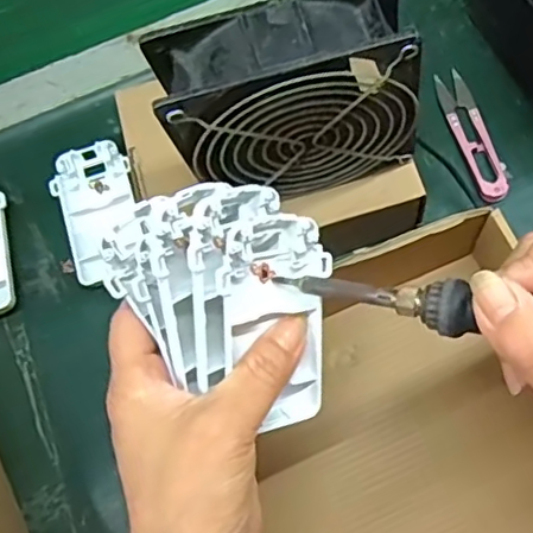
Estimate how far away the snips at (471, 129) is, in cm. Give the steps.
Opposite edges: (437, 75), (495, 203)
True span ≈ 9.6 cm
Apparent span = √((495 − 437)² + (203 − 75)²) = 141 px
Focal length ≈ 670 px
Depth = focal length × true span ÷ apparent span = 670 × 9.6 ÷ 141 = 45.6 cm
